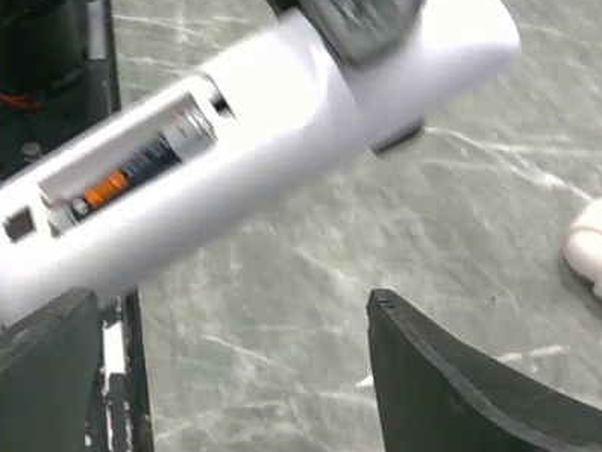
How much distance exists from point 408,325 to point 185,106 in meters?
0.07

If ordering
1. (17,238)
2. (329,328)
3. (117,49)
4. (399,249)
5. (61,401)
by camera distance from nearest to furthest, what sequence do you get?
(61,401) → (17,238) → (329,328) → (399,249) → (117,49)

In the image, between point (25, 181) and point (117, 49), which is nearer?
point (25, 181)

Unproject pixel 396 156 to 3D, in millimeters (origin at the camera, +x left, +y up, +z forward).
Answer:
(-61, 45, 430)

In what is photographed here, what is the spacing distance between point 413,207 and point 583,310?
0.11 meters

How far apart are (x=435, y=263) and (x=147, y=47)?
0.26 meters

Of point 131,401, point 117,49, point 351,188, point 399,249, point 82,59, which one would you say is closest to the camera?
point 131,401

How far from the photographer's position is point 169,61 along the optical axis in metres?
0.47

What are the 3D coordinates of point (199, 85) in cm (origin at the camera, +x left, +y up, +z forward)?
(2.5, 3.4, 15.6)

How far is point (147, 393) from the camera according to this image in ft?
1.03

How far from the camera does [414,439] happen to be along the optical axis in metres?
0.11

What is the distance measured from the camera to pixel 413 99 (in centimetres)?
15.2

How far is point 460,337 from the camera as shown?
0.35 m

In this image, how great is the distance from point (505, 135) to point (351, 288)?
0.557 feet

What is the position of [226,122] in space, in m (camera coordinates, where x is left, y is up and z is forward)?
(0.017, 0.024, 0.150)

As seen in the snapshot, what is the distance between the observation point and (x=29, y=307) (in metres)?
0.15

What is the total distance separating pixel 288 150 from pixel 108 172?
0.04 metres

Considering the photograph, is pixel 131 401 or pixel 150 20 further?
pixel 150 20

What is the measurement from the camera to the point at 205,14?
1.684 ft

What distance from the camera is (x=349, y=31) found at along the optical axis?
0.14 meters

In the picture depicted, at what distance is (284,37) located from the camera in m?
0.16

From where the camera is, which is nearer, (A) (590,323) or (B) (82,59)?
(A) (590,323)

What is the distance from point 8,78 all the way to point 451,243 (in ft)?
0.96
